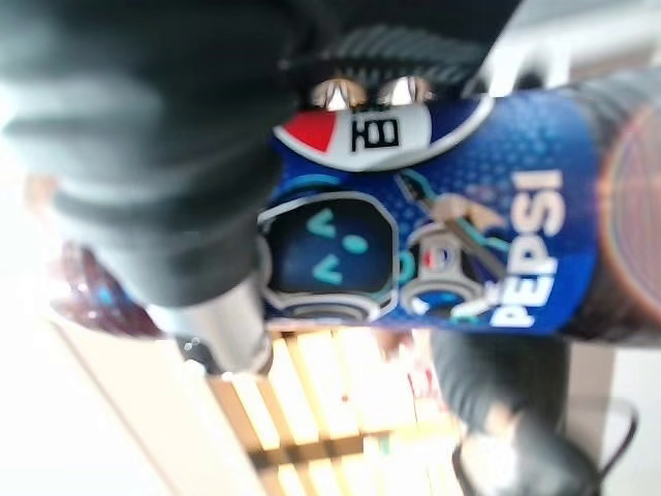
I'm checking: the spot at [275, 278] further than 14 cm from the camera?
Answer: no
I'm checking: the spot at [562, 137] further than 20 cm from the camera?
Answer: no
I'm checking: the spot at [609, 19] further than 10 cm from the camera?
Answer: yes
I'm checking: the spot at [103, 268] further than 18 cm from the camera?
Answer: no
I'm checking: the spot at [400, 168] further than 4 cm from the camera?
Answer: yes
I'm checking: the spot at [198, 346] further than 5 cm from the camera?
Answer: yes
